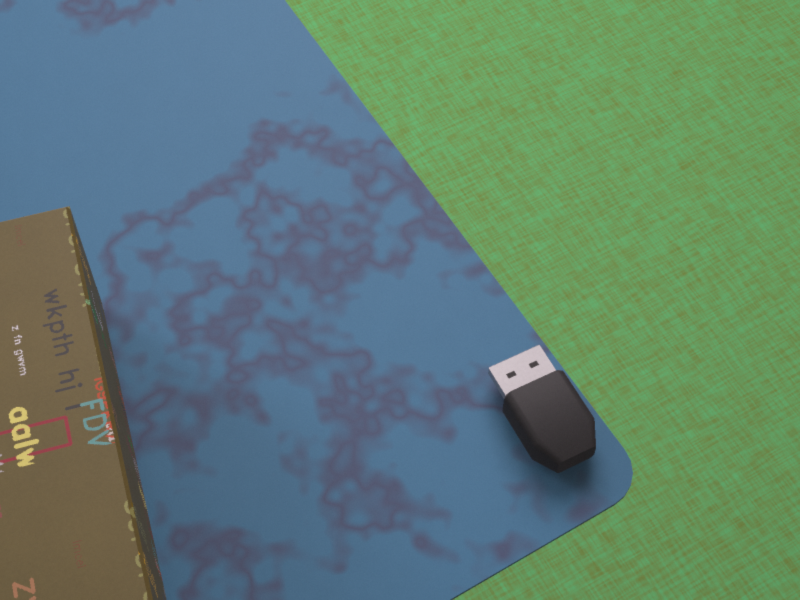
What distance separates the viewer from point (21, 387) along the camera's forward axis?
0.934 feet

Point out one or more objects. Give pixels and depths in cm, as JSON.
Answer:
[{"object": "plug", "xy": [545, 410], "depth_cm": 32.1}]

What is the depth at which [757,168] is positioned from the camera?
1314mm

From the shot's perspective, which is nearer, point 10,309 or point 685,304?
point 10,309

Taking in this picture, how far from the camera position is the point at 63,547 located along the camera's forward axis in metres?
0.266

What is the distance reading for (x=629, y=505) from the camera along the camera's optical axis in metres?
1.129

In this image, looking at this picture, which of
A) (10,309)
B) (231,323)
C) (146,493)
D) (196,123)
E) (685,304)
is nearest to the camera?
(10,309)

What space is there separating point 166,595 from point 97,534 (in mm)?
44

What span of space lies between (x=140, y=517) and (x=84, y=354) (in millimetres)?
36

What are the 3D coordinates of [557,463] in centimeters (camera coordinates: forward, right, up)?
(31.6, 3.6, -3.7)

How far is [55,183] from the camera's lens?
36.6 centimetres

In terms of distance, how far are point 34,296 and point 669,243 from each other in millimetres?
1025

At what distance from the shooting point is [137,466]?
32.1cm

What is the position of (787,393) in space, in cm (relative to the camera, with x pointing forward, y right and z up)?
(118.5, 33.2, -8.0)

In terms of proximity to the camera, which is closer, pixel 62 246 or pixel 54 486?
pixel 54 486

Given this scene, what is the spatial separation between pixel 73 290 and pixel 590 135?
1079mm

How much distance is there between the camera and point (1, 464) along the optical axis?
0.903 ft

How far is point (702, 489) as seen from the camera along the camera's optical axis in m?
1.137
